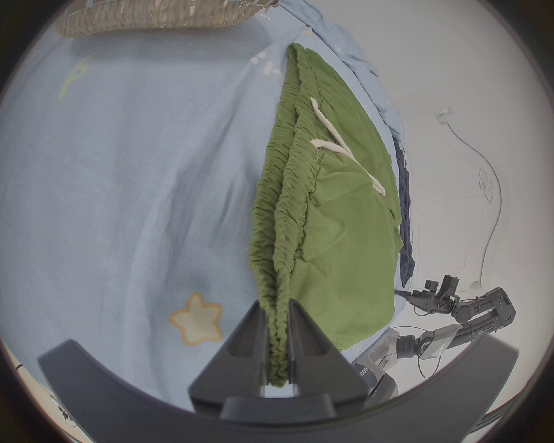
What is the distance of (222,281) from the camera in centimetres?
9.3

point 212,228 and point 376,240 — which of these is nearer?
point 212,228

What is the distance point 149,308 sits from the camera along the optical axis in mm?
63

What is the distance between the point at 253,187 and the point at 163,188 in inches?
2.42

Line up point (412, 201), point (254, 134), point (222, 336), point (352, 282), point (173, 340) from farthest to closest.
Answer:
1. point (412, 201)
2. point (352, 282)
3. point (254, 134)
4. point (222, 336)
5. point (173, 340)

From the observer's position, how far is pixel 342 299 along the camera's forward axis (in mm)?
140

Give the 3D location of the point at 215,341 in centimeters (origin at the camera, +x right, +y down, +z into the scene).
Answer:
(-4.3, 8.6, 8.4)

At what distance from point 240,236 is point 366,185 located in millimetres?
145

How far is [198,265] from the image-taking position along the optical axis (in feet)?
0.276

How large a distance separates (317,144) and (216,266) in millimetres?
123

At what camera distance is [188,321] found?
0.076 meters

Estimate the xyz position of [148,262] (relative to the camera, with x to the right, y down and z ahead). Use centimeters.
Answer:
(-7.2, 2.3, 6.6)

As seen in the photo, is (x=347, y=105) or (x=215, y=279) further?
(x=347, y=105)

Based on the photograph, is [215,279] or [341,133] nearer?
[215,279]

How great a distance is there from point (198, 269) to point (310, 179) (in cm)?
10.0

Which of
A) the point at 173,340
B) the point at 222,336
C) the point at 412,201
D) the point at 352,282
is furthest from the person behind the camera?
the point at 412,201

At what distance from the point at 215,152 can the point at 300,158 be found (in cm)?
6.1

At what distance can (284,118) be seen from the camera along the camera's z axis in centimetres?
11.9

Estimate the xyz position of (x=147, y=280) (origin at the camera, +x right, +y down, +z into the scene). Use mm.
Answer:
(-73, 33, 65)

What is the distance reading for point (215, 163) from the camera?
93mm

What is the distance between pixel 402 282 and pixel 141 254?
0.765 metres

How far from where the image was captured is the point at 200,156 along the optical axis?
87mm

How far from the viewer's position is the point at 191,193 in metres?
0.084
